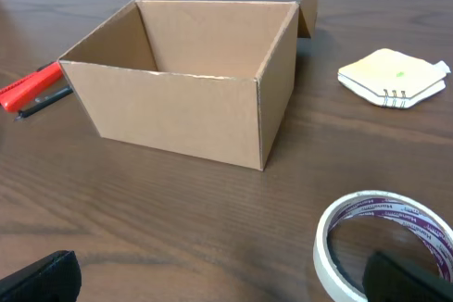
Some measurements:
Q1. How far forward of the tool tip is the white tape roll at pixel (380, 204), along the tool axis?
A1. ~12.1 cm

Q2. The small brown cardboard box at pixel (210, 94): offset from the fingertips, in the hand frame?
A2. left by 0.8 cm / up by 2.3 cm / forward by 15.9 cm

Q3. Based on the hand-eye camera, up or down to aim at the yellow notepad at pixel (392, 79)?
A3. up

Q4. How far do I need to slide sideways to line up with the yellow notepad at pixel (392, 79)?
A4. right by 18.3 cm

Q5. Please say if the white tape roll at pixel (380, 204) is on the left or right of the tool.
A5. right

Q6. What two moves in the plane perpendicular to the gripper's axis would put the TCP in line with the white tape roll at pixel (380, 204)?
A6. right by 12.0 cm / down by 5.1 cm

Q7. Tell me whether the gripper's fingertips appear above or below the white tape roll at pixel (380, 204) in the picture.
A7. below

